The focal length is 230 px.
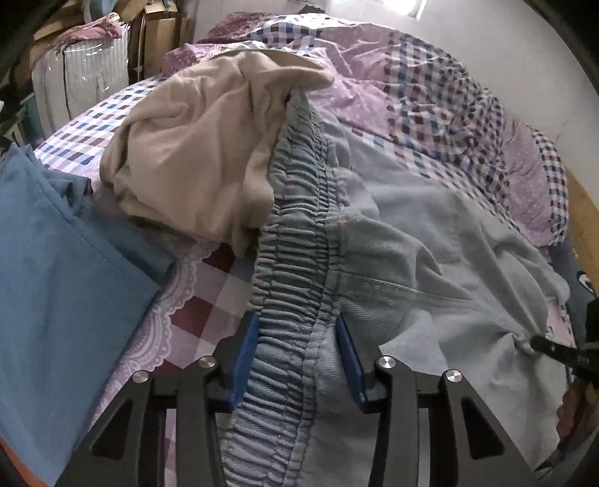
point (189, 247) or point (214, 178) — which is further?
point (189, 247)

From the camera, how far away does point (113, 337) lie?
0.100 meters

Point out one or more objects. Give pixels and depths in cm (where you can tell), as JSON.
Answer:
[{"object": "checked bedsheet", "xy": [210, 277], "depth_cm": 14.6}, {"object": "blue garment", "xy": [56, 270]}, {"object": "beige garment", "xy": [195, 157], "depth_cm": 11.8}]

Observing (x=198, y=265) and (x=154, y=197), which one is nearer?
(x=154, y=197)

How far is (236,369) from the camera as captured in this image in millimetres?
74

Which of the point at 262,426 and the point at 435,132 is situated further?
the point at 435,132

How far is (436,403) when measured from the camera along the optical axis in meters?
0.059

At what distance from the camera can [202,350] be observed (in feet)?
0.408

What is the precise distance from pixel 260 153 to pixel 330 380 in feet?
0.423

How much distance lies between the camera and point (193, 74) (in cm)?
12.2

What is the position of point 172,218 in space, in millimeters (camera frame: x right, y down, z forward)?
(-75, -25, 126)

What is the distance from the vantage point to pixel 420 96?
0.460m

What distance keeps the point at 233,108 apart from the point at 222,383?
0.152 m

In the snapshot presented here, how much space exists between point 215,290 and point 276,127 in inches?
4.53

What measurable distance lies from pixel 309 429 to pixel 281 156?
5.99 inches

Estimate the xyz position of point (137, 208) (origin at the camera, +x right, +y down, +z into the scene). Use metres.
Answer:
(-0.114, -0.037, 0.135)

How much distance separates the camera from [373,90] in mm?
448

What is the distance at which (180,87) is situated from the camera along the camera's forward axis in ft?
0.374
